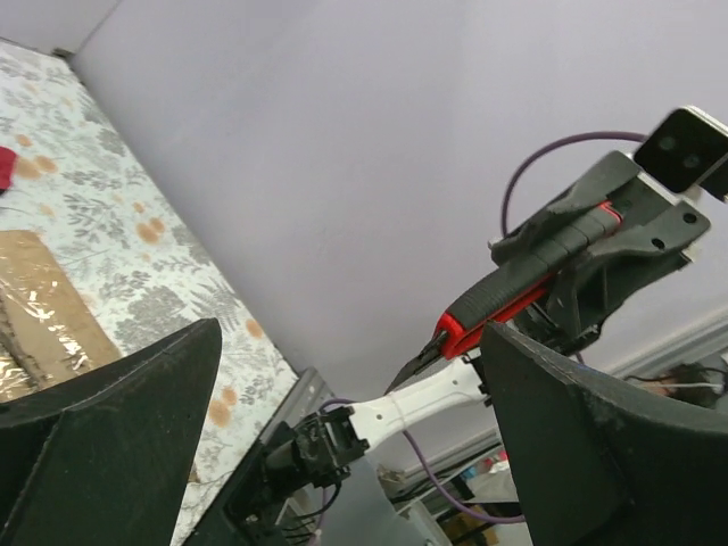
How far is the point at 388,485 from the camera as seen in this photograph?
34.81 inches

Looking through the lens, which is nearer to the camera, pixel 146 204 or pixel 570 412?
pixel 570 412

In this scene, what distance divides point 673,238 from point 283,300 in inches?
27.20

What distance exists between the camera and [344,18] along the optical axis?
728 millimetres

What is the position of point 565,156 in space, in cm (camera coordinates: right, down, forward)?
(33.6, -19.3, 70.7)

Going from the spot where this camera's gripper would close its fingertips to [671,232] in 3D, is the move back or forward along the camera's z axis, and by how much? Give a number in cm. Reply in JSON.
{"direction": "forward", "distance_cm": 9.1}

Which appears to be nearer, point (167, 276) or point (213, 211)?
point (167, 276)

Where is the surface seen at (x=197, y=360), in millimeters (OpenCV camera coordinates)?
(-46, 24, 129)

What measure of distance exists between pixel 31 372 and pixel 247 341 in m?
0.569

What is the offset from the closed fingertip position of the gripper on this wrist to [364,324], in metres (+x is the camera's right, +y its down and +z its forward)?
(0.019, 0.071, 0.690)

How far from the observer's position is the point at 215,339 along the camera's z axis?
0.146 meters

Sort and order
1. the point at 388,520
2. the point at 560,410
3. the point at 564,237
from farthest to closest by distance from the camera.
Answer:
1. the point at 388,520
2. the point at 564,237
3. the point at 560,410

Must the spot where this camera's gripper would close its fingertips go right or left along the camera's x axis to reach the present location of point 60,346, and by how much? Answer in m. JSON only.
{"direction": "left", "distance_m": 0.143}

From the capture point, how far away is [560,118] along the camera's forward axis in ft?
2.281

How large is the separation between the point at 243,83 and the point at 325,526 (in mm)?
735

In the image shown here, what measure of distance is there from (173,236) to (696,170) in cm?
70.7

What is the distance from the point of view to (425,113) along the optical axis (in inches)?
28.77

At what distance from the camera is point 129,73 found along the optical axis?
81.4 cm

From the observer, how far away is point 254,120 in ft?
2.593

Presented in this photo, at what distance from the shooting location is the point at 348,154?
771mm

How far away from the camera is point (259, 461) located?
599 millimetres

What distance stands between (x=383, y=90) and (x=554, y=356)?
0.709 metres

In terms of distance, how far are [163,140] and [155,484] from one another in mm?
844

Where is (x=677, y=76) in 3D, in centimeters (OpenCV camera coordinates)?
(47.8, -29.7, 65.4)

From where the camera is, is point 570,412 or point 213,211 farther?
point 213,211

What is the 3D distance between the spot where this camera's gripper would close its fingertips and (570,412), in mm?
76

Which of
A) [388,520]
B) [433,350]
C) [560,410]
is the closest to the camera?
[560,410]
